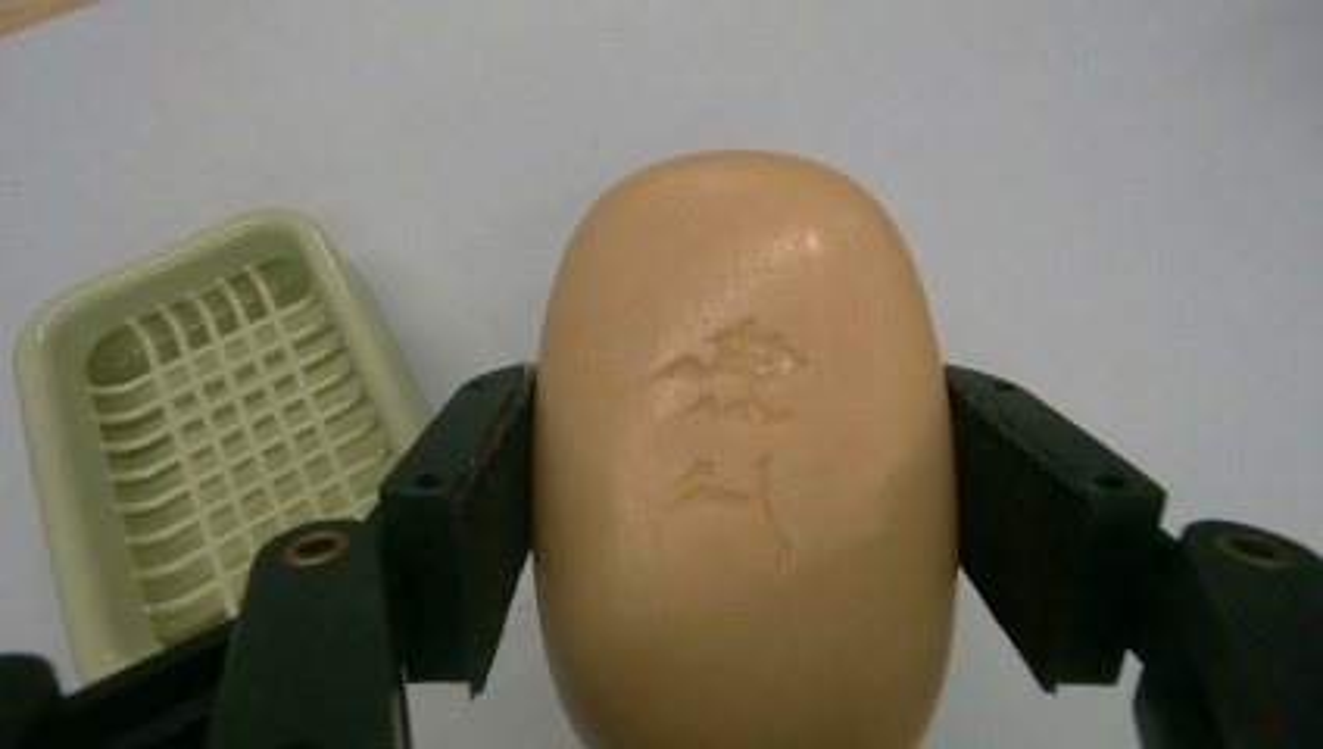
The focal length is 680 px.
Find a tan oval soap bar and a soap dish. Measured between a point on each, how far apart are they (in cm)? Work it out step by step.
Tan oval soap bar: pixel (747, 475), depth ≈ 7.7 cm
Soap dish: pixel (226, 413), depth ≈ 18.6 cm
Offset in the image plane ≈ 13.0 cm
Depth offset = 18.6 - 7.7 = 10.9 cm
Straight-line distance = √(offset in the image plane² + depth offset²) = √(13.0² + 10.9²) = 17.0 cm
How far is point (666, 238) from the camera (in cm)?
8.5
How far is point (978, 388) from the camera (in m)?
0.09
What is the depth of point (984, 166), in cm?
24.0
